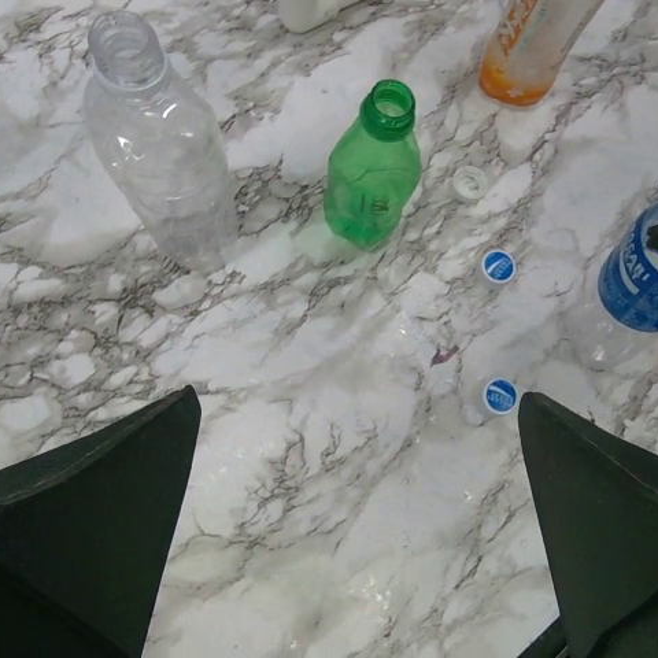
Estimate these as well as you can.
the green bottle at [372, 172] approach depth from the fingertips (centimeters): 20.6
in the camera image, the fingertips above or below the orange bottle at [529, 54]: below
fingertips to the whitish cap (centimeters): 36.2
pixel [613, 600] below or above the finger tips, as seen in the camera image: below
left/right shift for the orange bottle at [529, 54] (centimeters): 12.3 right
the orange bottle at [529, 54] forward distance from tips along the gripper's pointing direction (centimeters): 36.0
